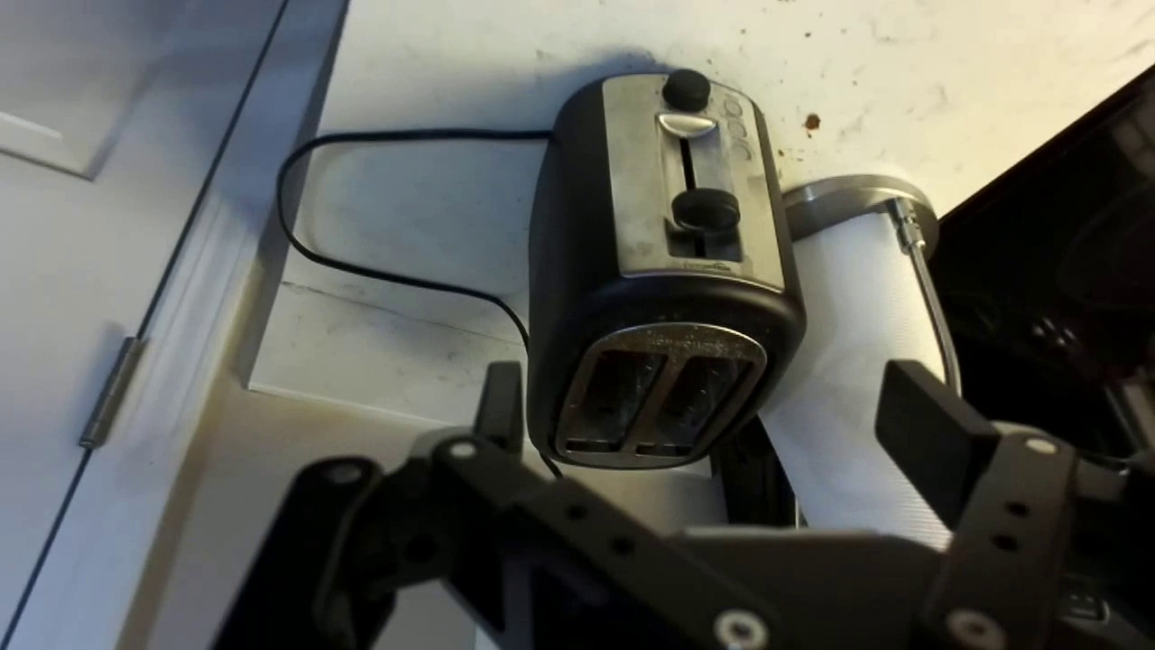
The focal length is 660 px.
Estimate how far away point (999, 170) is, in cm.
50.6
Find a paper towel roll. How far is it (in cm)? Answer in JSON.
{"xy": [857, 361], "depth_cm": 46.9}
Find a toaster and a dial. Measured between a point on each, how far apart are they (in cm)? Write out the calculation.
Toaster: pixel (667, 302), depth ≈ 33.5 cm
Dial: pixel (687, 89), depth ≈ 38.5 cm
Difference in the image plane ≈ 12.7 cm
Depth difference = 38.5 - 33.5 = 5.0 cm
Straight-line distance = √(difference in the image plane² + depth difference²) = √(12.7² + 5.0²) = 13.6 cm
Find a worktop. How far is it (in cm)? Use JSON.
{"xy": [451, 71], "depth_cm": 43.1}
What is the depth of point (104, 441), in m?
0.51
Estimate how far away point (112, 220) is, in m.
0.60
